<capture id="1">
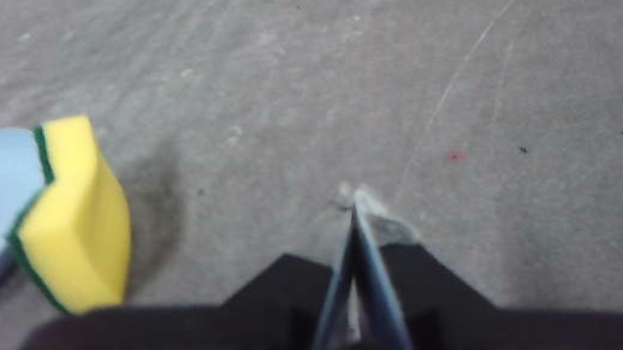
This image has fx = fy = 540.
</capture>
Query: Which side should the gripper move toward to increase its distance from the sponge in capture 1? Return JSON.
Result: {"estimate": "right"}
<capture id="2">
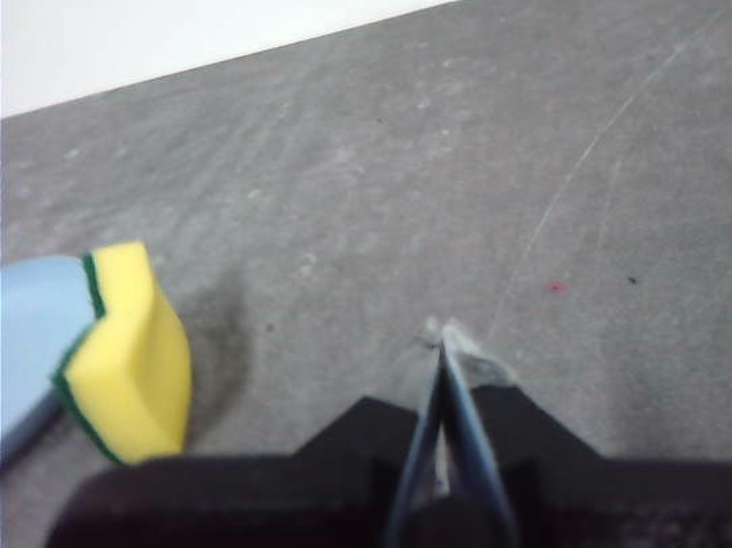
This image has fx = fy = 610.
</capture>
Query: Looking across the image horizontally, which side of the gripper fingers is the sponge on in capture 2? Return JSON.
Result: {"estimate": "left"}
